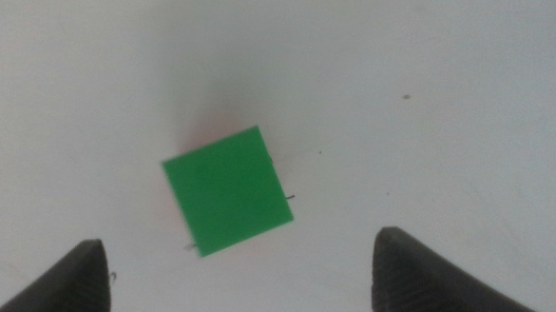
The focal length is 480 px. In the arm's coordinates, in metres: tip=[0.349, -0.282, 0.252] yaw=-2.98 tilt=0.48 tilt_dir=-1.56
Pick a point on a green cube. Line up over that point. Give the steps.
Green cube: at (223, 179)
Spot straight below the gripper: (227, 235)
Error right in the image ≈ -0.001 m
Error up in the image ≈ 0.025 m
Image right, in the arm's axes = (cos(yaw), sin(yaw)) = (cos(-2.98), sin(-2.98)) = (-0.987, -0.161)
Image up, in the arm's axes = (-sin(yaw), cos(yaw)) = (0.161, -0.987)
Move = error right · image right + error up · image up = -0.001 · (-0.987, -0.161) + 0.025 · (0.161, -0.987) = (0.005, -0.025) m
New position = tip + move = (0.349, -0.282) + (0.005, -0.025) = (0.354, -0.307) m
Distance to move = √(0.005² + (-0.025)²) = 0.025 m
Lined up before the move (within 0.02 m)? 0.025 ≥ 0.02, so no
